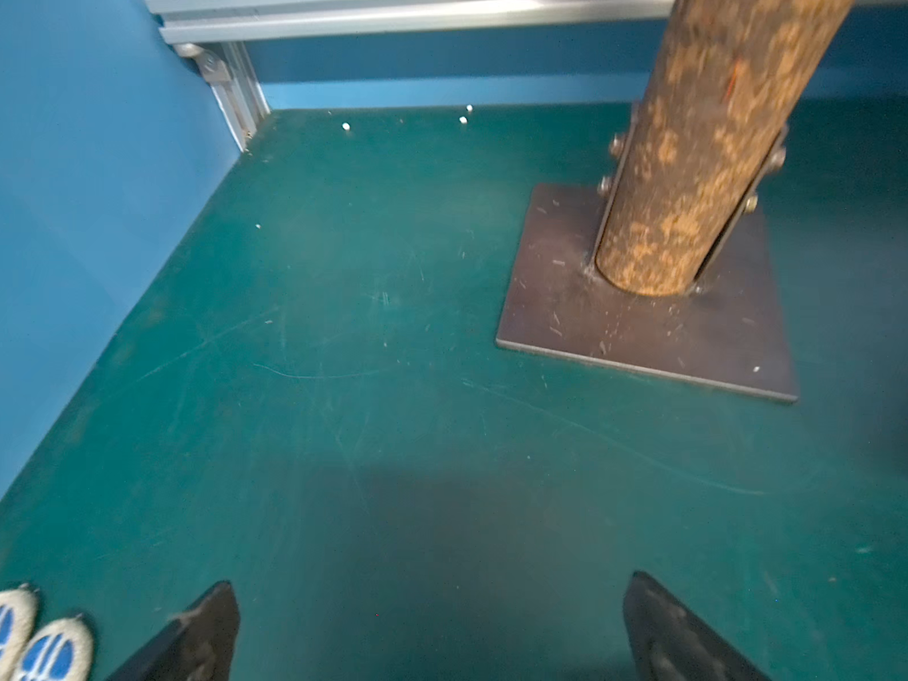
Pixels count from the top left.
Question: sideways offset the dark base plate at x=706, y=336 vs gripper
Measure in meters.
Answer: right: 0.144

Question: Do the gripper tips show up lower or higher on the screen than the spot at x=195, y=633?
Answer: higher

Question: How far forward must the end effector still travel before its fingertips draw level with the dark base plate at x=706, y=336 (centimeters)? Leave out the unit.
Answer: 12.0

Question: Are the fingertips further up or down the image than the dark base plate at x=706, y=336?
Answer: down

